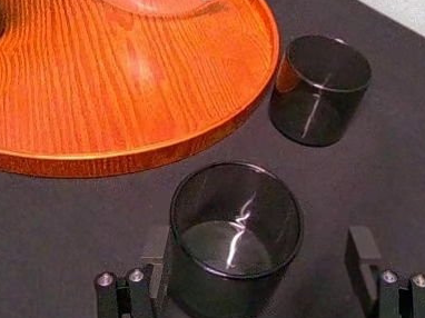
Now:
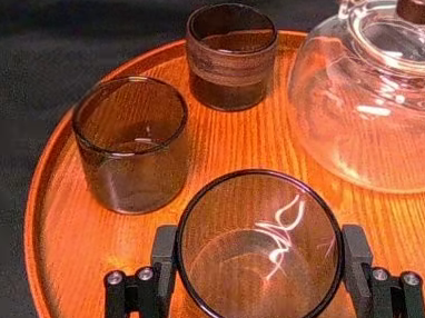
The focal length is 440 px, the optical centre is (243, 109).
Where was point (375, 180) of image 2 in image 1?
[155, 7]
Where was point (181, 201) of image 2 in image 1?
[4, 41]
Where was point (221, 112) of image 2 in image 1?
out of view
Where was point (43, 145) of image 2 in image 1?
out of view
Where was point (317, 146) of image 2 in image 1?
out of view
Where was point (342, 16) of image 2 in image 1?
out of view
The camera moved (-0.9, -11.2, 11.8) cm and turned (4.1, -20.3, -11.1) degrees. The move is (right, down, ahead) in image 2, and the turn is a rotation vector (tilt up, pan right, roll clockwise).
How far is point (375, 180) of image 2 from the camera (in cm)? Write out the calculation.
In image 1: (155, 7)
Lens distortion: small
Corrected for the turn = (155, 7) rotated by (-4.1, 20.3, 11.1) degrees = (330, 40)
Shift in y = 40 − 180 = -140 px
Pixels from centre = 40 − 109 = -69 px
Depth = (focal length × move down − pixels from centre × move ahead) ÷ shift = (440 × (-11.2) − (-69) × 11.8) ÷ (-140) = (-4928 − (-814.2)) ÷ (-140) = -4113.8 ÷ (-140) = 29.4 cm
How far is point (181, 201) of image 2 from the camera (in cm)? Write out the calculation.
In image 1: (4, 41)
Lens distortion: small
Corrected for the turn = (4, 41) rotated by (-4.1, 20.3, 11.1) degrees = (192, 53)
Shift in y = 53 − 201 = -148 px
Pixels from centre = 53 − 109 = -56 px
Depth = (focal length × move down − pixels from centre × move ahead) ÷ shift = (440 × (-11.2) − (-56) × 11.8) ÷ (-148) = (-4928 − (-660.8)) ÷ (-148) = -4267.2 ÷ (-148) = 28.8 cm
